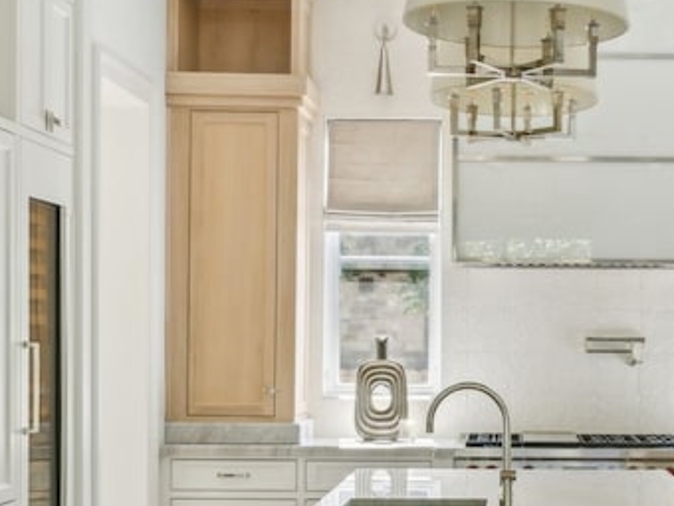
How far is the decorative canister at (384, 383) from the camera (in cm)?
494.9
